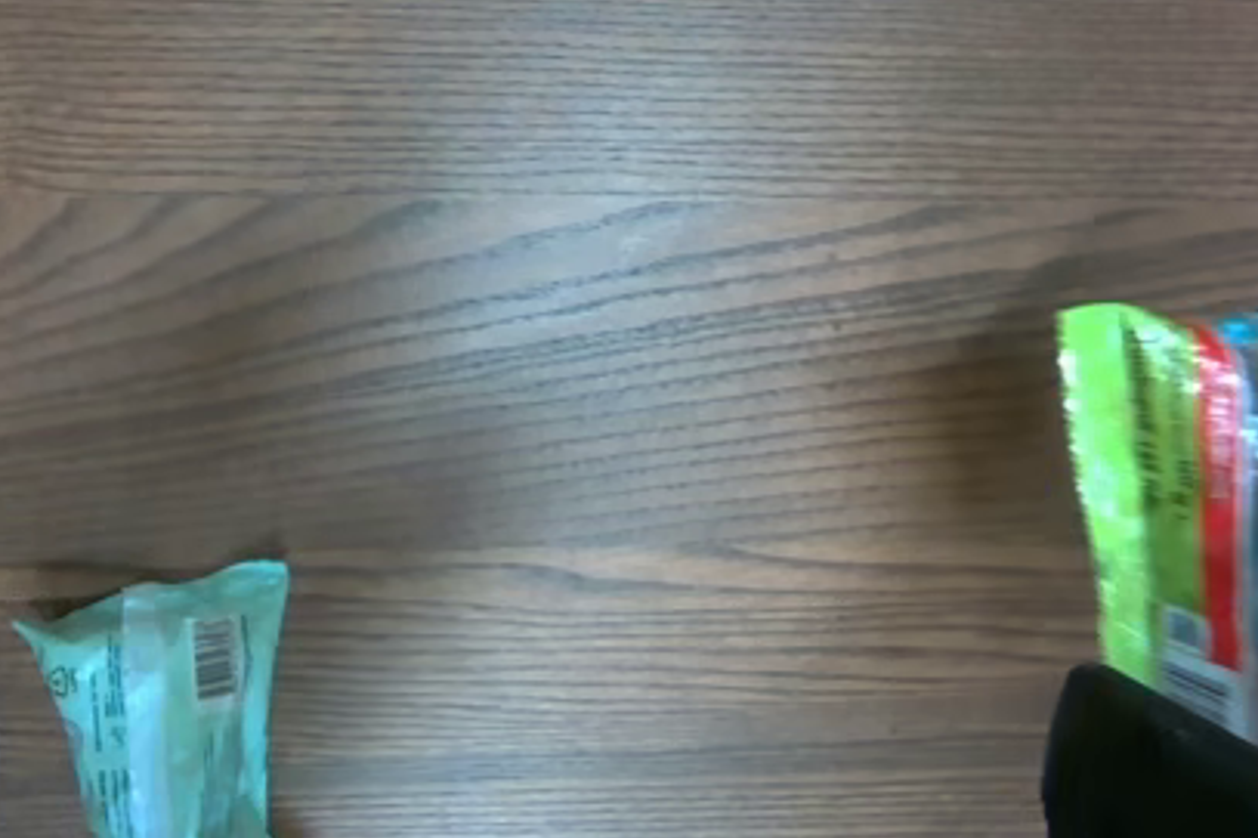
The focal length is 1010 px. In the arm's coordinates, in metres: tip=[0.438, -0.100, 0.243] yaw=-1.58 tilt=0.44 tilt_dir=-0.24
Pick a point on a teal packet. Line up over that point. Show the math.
Teal packet: at (153, 657)
Spot straight below the gripper: (423, 443)
Offset right in the image ≈ -0.083 m
Offset up in the image ≈ -0.063 m
Image right, in the arm's axes = (cos(yaw), sin(yaw)) = (cos(-1.58), sin(-1.58)) = (-0.009, -1.000)
Image up, in the arm's axes = (-sin(yaw), cos(yaw)) = (1.000, -0.009)
Move = offset right * image right + offset up * image up = -0.083 * (-0.009, -1.000) + (-0.063) * (1.000, -0.009) = (-0.062, 0.084) m
Goal = tip + move = (0.438, -0.100) + (-0.062, 0.084) = (0.376, -0.016) m
Distance to move = sqrt((-0.062)^2 + 0.084^2) = 0.104 m
Lined up to begin with (within 0.02 m)? 0.104 >= 0.02, so no
